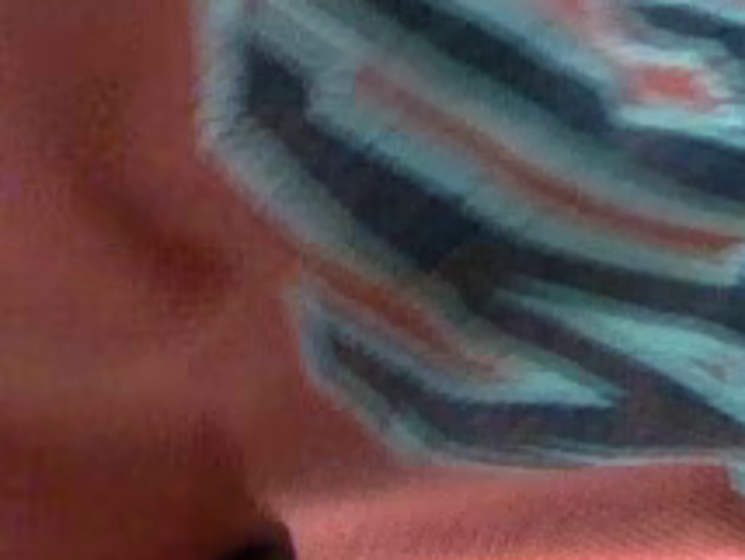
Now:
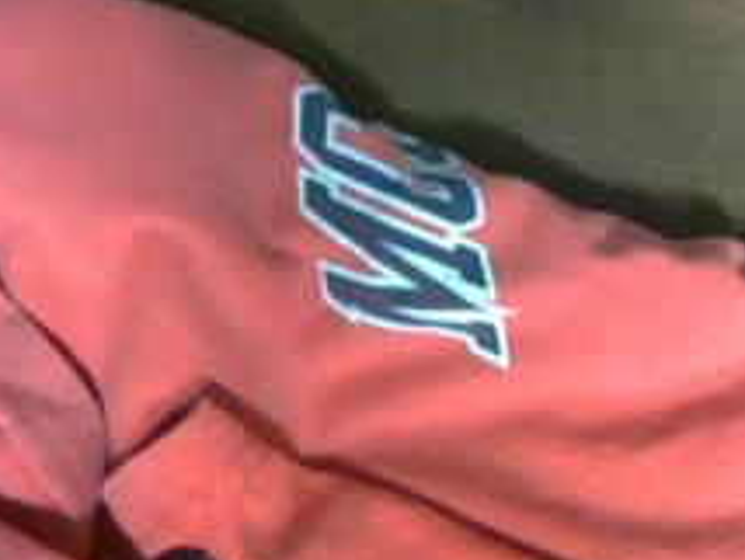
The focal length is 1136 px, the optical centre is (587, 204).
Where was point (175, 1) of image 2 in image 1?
out of view
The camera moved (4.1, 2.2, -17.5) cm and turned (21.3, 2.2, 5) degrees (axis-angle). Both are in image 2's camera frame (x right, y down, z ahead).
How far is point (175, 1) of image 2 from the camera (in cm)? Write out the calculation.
In image 1: out of view, so can't triangulate
Depth ~ 25.7 cm
